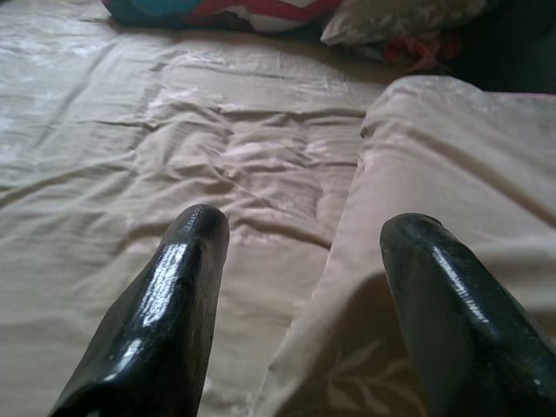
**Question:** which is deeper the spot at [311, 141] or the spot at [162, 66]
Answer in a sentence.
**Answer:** Of the spot at [311, 141] and the spot at [162, 66], the camera is farther from the spot at [162, 66].

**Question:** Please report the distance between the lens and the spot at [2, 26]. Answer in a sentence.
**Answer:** In this image, the depth of the spot at [2, 26] is roughly 858mm.

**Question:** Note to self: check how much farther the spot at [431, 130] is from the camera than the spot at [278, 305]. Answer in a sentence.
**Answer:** The difference in camera distance, the spot at [431, 130] minus the spot at [278, 305], is 121mm.

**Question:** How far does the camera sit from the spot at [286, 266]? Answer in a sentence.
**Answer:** The z-distance from the camera to the spot at [286, 266] is 430mm.

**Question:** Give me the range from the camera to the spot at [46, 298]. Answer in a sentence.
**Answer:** The depth at the spot at [46, 298] is 358mm.

